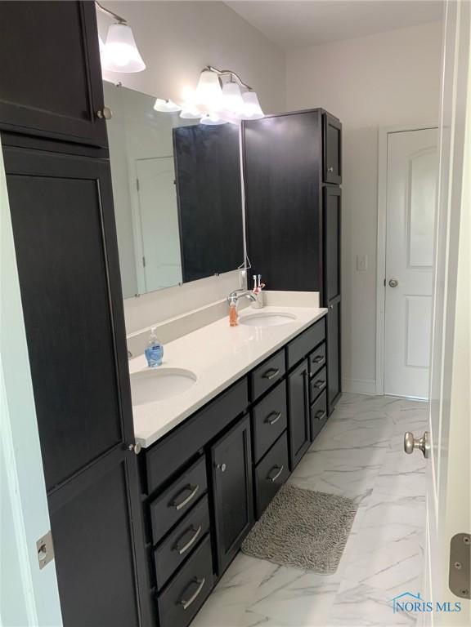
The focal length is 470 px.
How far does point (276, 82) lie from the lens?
3.48 meters

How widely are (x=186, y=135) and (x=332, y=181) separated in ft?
3.59

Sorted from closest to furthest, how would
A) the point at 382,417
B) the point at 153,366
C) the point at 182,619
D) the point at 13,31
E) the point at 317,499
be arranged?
the point at 13,31, the point at 182,619, the point at 153,366, the point at 317,499, the point at 382,417

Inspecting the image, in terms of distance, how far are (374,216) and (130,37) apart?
2.32 m

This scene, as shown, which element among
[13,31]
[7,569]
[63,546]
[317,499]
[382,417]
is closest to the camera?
[7,569]

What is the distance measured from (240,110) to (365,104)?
1226 mm

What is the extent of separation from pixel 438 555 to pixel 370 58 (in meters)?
3.54

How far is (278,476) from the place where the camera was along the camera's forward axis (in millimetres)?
2318

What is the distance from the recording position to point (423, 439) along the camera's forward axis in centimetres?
104

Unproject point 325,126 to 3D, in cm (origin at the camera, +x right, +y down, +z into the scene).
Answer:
(55, -116, 289)

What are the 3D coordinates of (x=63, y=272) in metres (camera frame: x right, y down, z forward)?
(-0.36, -0.09, 0.98)

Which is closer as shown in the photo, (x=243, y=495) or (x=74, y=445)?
(x=74, y=445)

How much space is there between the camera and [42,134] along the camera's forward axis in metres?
0.91

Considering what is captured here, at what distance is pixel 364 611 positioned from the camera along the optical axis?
1727mm

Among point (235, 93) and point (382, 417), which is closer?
point (235, 93)

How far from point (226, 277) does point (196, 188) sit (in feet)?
2.05

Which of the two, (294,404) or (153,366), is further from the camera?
(294,404)

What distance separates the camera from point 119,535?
3.96 ft

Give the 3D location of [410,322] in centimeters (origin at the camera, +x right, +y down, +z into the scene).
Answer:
(135, 7, 360)

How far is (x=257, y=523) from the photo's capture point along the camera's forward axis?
2.25m

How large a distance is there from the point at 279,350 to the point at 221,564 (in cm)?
96

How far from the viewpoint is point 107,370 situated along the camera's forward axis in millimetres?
1121

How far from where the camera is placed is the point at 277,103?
3.51 m
